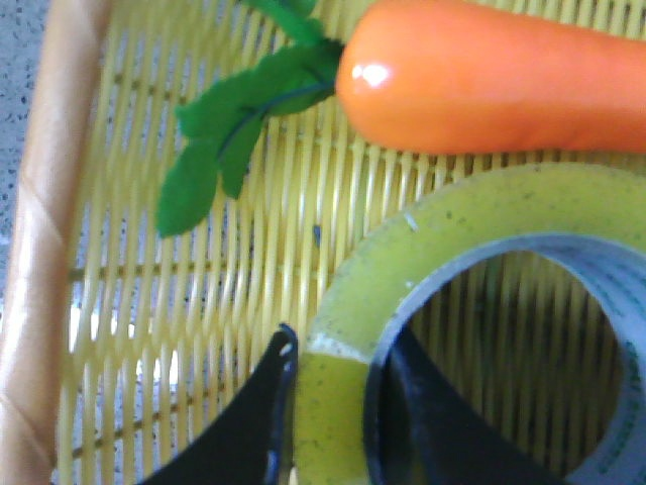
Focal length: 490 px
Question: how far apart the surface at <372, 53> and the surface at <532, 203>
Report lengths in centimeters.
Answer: 6.3 centimeters

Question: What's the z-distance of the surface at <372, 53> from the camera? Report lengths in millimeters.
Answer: 130 millimeters

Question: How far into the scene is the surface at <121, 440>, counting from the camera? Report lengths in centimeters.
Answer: 12.5 centimeters

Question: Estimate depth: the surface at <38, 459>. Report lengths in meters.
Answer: 0.109 meters

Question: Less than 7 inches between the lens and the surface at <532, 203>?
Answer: yes

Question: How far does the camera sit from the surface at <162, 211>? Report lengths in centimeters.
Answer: 13.0 centimeters

